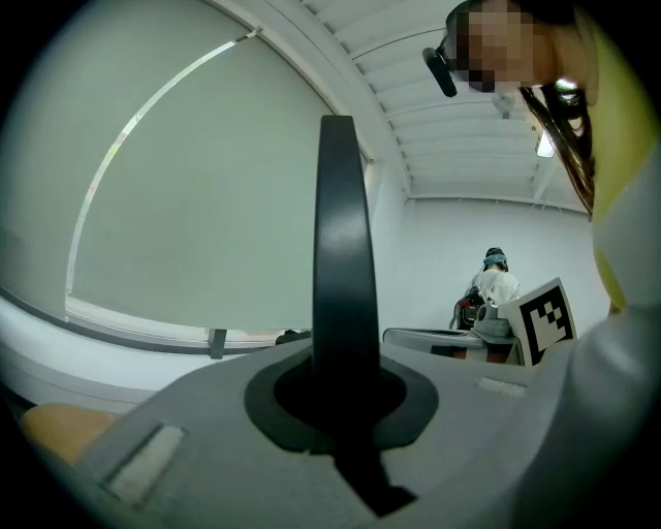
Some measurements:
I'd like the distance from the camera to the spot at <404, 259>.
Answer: 210.0 centimetres
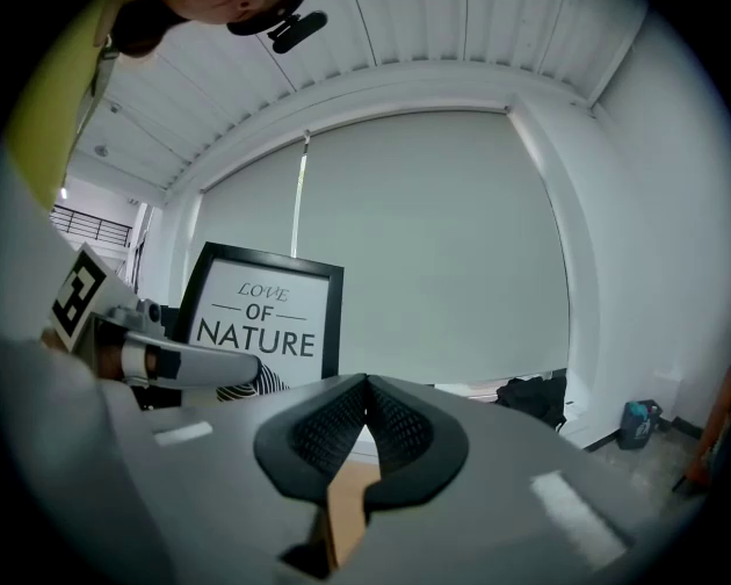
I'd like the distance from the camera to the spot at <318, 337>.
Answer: 16.5 centimetres
